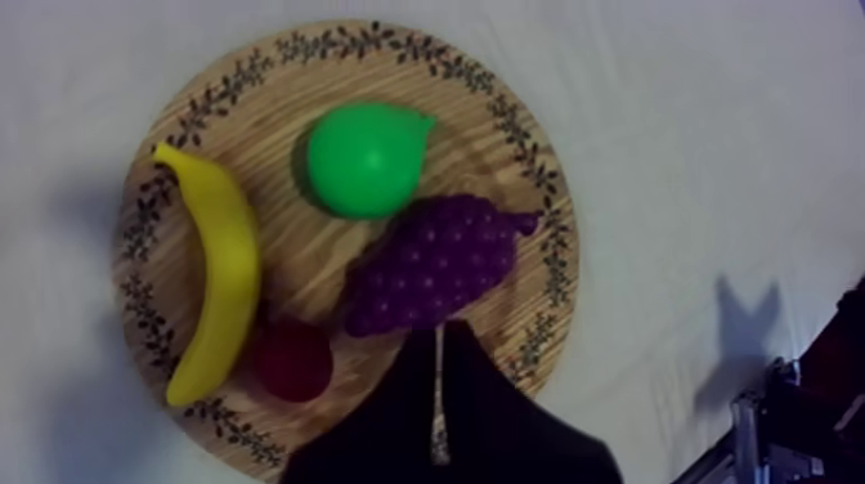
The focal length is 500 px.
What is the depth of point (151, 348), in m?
0.279
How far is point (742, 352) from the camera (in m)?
0.445
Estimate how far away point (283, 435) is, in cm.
30.8
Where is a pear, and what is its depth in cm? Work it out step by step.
Pixel: (364, 158)
Opposite edges: (347, 216), (379, 102)
Size in pixels = √((379 - 347)² + (216 - 102)²) = 118 px
Physical size ≈ 6.9 cm
Depth = focal length × physical size / size in pixels = 500 × 6.9 / 118 = 29.2 cm
